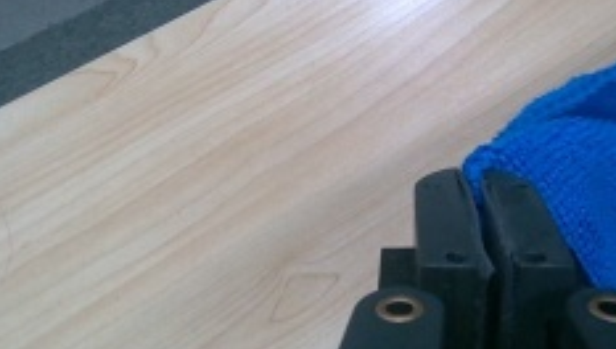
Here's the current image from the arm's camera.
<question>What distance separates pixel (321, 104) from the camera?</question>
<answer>11.2 in</answer>
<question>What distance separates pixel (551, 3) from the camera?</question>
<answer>11.5 in</answer>
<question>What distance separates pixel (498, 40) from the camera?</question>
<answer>11.2 in</answer>
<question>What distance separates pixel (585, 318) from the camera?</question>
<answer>2.5 in</answer>
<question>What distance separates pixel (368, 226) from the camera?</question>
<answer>9.5 in</answer>
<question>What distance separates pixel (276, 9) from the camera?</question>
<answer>13.0 in</answer>
